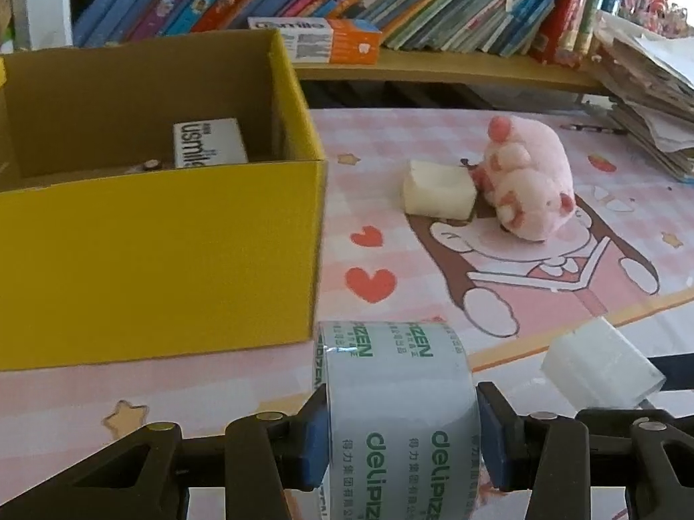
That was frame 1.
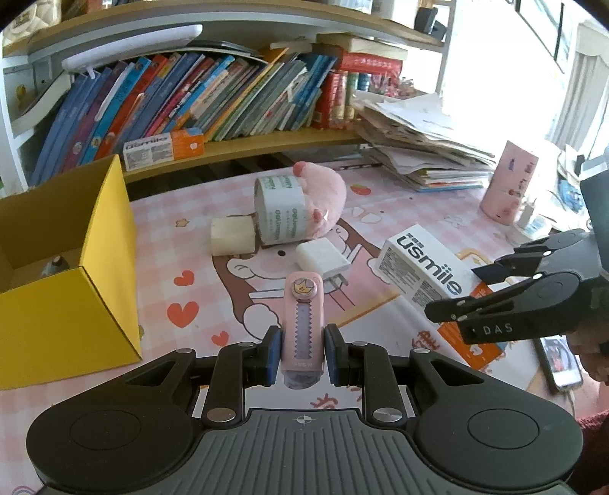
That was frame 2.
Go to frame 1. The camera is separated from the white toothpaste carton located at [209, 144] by 344 mm.
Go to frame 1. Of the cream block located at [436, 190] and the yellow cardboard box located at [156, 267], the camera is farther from the cream block.
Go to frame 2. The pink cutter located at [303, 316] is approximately 18 mm in width.
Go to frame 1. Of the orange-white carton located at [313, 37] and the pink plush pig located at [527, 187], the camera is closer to the pink plush pig.
